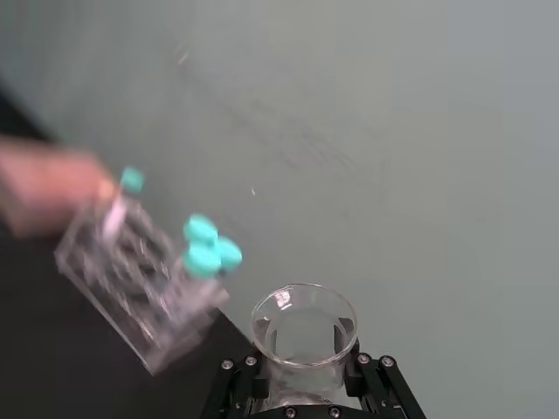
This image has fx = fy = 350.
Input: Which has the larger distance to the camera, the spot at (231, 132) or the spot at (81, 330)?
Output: the spot at (231, 132)
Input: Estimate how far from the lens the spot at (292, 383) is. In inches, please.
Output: 5.0 inches
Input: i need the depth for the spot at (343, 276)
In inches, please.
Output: 26.1 inches
